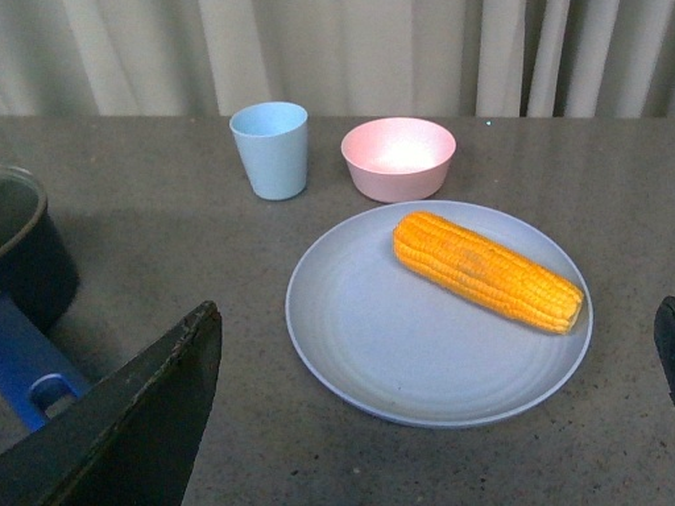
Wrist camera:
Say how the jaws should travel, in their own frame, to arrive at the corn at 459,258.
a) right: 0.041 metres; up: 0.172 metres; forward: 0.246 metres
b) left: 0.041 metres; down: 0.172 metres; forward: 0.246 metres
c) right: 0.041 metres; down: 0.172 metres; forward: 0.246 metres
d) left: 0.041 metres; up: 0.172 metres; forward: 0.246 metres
c
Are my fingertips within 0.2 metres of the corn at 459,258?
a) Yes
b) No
b
